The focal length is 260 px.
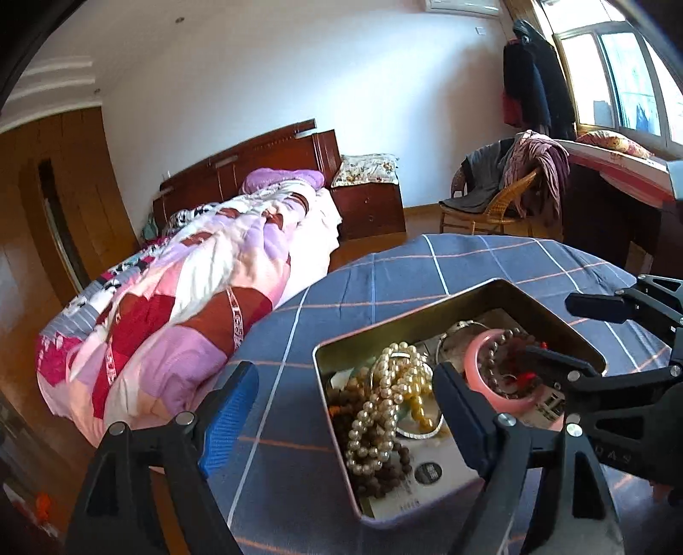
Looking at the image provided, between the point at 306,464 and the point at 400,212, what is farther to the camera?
the point at 400,212

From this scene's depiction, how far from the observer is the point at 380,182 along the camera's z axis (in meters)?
1.82

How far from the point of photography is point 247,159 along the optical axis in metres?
1.95

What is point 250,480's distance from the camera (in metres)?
0.15

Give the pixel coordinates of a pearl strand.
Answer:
[384,406]

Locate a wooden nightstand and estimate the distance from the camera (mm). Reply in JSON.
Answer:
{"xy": [371, 201], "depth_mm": 1917}

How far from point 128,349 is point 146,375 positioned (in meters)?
0.23

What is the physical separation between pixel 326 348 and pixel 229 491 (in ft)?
0.47

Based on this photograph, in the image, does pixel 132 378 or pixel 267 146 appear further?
pixel 267 146

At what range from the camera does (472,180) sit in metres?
1.22

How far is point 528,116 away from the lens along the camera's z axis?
1261mm

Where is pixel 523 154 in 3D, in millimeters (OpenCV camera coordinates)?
(715, -556, 753)

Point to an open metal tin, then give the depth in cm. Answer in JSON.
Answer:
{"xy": [405, 325], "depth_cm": 22.3}

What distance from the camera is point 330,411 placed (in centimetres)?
16.1

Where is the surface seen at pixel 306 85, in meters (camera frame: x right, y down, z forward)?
(-0.328, -1.800, 1.724)

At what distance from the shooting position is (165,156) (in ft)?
6.67

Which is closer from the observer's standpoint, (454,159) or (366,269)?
(366,269)

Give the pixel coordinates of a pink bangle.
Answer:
[474, 354]

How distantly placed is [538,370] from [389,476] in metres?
0.11

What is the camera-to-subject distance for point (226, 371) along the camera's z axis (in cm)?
25.8

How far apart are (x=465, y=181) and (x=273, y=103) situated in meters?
1.77
